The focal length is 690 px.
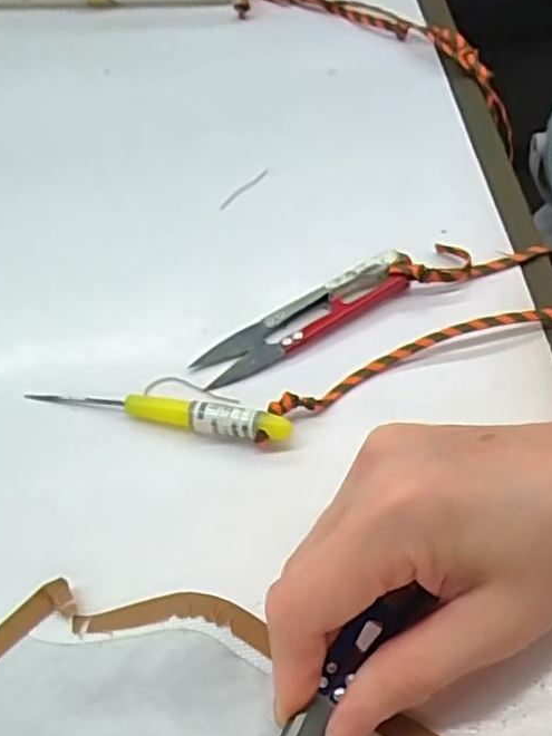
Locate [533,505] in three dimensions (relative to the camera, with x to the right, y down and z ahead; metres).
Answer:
(0.065, 0.034, 0.165)

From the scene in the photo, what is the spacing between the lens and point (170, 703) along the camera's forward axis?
8.05 inches

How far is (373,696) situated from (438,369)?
145 millimetres

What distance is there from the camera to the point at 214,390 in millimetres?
288

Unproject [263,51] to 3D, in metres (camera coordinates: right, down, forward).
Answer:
(-0.003, -0.166, 0.431)

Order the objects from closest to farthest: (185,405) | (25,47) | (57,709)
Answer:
(57,709) → (185,405) → (25,47)

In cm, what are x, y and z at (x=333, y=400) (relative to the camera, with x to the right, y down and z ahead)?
(2.4, 1.5, 27.6)

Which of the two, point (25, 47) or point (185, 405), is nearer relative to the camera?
point (185, 405)

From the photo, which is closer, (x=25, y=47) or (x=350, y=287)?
(x=350, y=287)

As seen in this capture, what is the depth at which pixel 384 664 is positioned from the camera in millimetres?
176

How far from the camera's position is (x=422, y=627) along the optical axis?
0.574 ft

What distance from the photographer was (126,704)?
0.205 metres

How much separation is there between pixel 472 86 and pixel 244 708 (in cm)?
33.9

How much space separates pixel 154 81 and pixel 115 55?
2.9 centimetres

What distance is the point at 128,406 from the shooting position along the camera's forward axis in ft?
0.922

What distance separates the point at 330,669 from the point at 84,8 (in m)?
0.430

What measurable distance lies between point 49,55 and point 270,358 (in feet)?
0.873

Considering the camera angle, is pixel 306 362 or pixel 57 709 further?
pixel 306 362

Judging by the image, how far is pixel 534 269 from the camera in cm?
31.0

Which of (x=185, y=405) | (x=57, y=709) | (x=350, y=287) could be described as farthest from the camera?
(x=350, y=287)

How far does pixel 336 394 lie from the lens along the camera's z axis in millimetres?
278

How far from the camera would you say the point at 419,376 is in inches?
11.06

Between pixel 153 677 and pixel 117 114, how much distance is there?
340 mm
